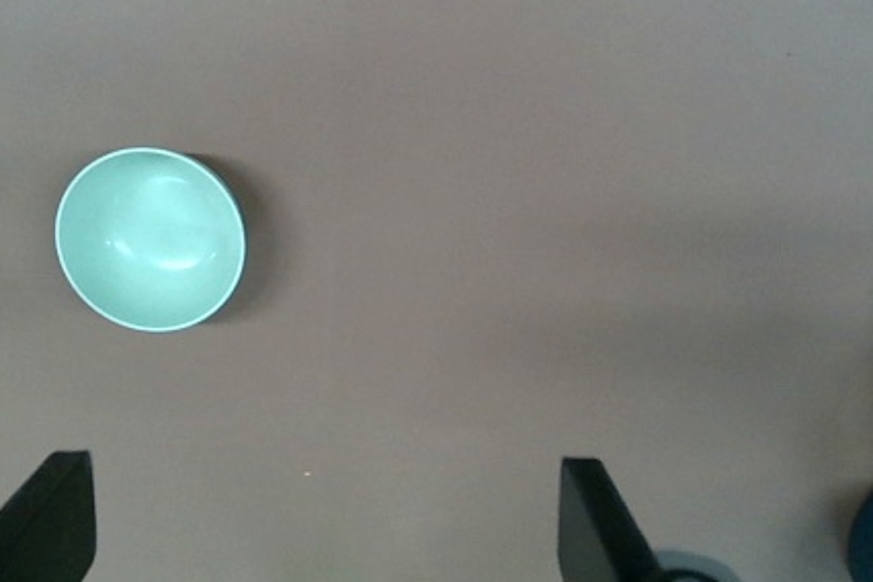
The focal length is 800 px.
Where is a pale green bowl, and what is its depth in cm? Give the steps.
Position in the image: (150, 238)
Edges: (56, 239), (246, 239)
Apparent size = 246 - 56 = 190 px
Real size ≈ 13.5 cm
Distance = focal length × real size / apparent size = 800 × 13.5 / 190 = 56.8 cm
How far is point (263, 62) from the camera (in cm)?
58.0
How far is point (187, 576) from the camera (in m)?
0.681
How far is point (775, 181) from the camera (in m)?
0.585
